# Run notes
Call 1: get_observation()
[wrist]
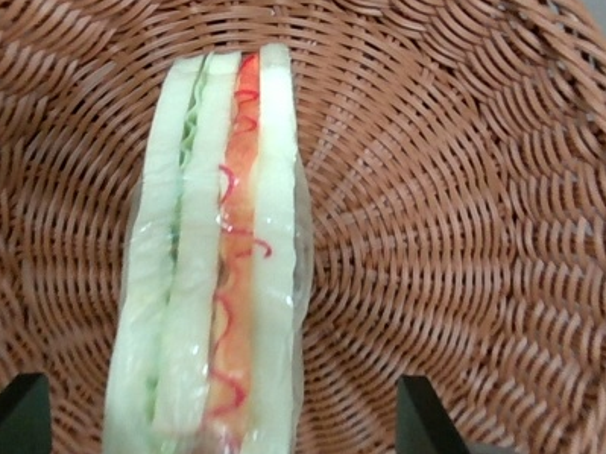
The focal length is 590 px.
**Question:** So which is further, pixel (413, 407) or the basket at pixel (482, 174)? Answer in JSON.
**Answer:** {"estimate": "basket at pixel (482, 174)"}

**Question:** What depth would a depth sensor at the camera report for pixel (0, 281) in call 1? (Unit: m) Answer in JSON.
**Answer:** {"estimate_m": 0.250}

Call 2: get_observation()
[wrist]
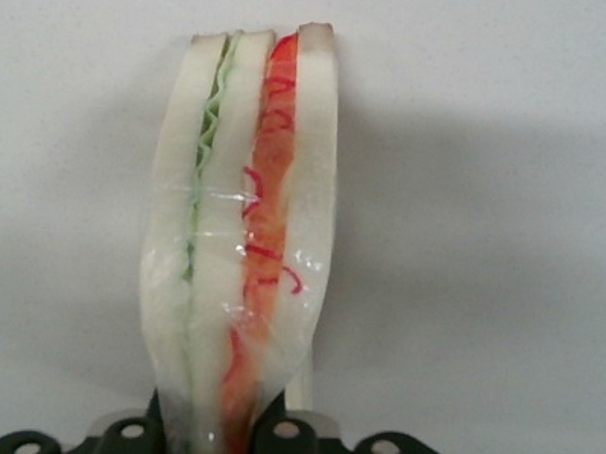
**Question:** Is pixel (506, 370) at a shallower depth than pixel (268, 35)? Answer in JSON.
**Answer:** {"estimate": false}

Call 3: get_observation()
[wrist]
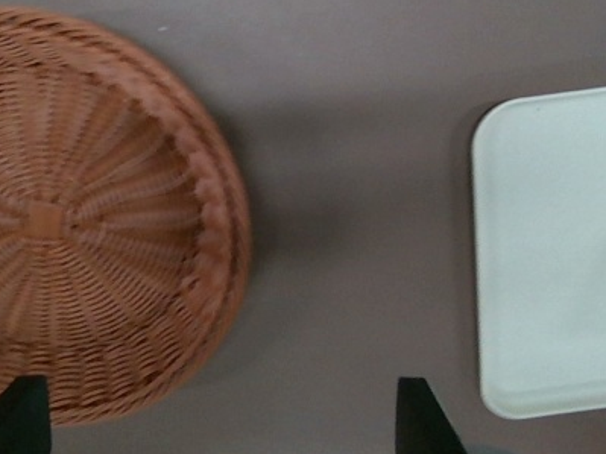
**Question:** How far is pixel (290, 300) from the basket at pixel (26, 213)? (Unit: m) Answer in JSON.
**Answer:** {"estimate_m": 0.209}

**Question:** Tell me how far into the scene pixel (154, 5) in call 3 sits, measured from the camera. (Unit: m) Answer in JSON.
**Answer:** {"estimate_m": 0.388}

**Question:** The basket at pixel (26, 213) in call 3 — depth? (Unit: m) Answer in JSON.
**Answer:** {"estimate_m": 0.418}

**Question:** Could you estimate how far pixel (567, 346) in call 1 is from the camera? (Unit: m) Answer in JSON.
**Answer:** {"estimate_m": 0.240}

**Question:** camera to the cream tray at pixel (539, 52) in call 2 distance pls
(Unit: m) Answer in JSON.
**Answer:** {"estimate_m": 0.203}

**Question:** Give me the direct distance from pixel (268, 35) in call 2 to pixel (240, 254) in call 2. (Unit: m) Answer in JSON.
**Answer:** {"estimate_m": 0.089}

